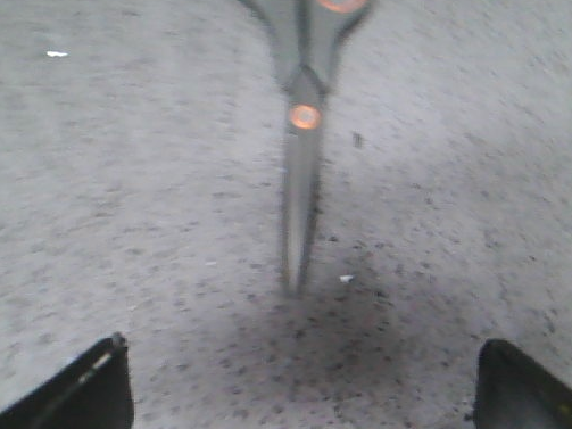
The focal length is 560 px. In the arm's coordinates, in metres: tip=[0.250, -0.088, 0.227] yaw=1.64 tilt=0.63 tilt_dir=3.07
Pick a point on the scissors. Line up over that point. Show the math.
Scissors: pixel (308, 24)
Going straight down, the gripper lands at: (285, 377)
Offset right in the image ~ 0.013 m
Offset up in the image ~ 0.157 m
Image right, in the arm's axes = (cos(yaw), sin(yaw)) = (cos(1.64), sin(1.64)) = (-0.069, 0.998)
Image up, in the arm's axes = (-sin(yaw), cos(yaw)) = (-0.998, -0.069)
Move = offset right * image right + offset up * image up = 0.013 * (-0.069, 0.998) + 0.157 * (-0.998, -0.069) = (-0.158, 0.002) m
New position = tip + move = (0.250, -0.088) + (-0.158, 0.002) = (0.092, -0.086) m
Length of the move = sqrt((-0.158)**2 + 0.002**2) = 0.158 m
Lined up already (within 0.02 m)? 0.158 >= 0.02, so no
